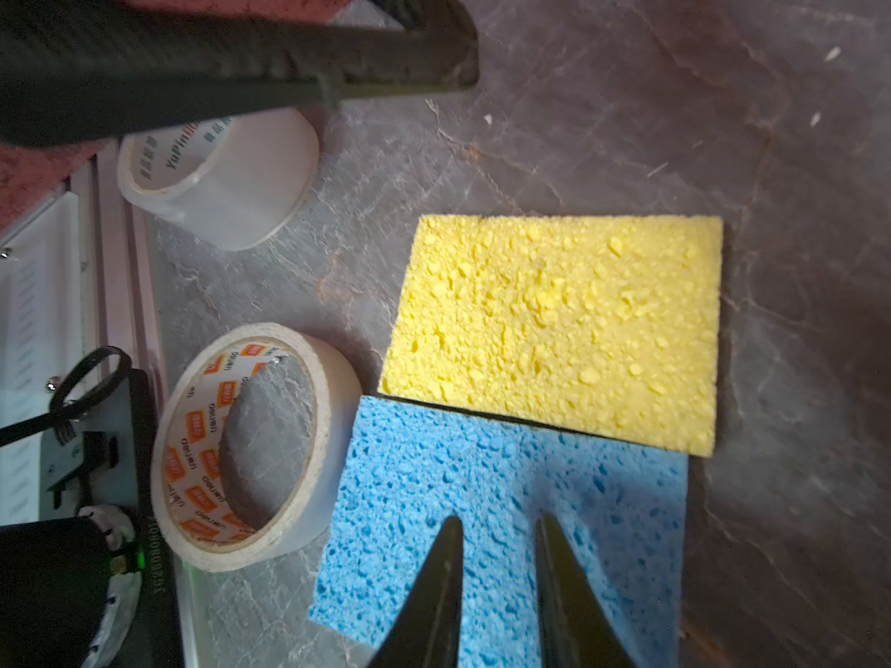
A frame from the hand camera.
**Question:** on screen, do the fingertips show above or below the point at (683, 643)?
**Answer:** Above.

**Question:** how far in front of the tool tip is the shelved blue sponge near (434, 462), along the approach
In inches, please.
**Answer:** 1.6 inches.

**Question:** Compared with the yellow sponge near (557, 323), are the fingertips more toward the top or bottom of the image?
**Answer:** Bottom.

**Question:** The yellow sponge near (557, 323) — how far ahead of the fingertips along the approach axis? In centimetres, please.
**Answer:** 6.1 centimetres.

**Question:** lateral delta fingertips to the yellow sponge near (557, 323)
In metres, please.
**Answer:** Right by 0.026 metres.

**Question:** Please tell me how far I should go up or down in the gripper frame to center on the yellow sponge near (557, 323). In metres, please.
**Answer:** Up by 0.026 metres.

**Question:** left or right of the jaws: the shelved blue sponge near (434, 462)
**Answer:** Left.

